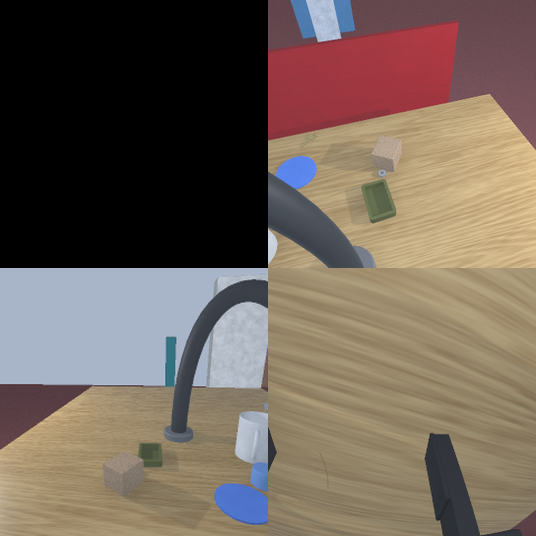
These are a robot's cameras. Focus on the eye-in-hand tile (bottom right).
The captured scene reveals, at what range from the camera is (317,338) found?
0.089 m

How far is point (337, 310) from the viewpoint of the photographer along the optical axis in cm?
8.3

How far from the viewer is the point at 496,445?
0.437 feet

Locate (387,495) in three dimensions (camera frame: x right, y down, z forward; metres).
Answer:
(-0.009, 0.065, 0.153)

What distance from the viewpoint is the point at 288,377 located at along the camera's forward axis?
9.7 centimetres

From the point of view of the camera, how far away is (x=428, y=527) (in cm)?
18.9

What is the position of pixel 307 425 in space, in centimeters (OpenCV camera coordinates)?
(-4.9, 1.2, 11.3)

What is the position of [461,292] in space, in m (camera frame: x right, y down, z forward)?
(0.024, -0.042, 0.083)

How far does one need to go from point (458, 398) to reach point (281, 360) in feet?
0.277

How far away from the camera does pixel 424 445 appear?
0.417 ft

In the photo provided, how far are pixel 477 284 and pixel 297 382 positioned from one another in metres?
0.089

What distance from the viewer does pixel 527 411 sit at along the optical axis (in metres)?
0.120

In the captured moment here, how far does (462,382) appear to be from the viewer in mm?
106

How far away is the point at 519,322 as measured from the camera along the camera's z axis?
0.091 metres
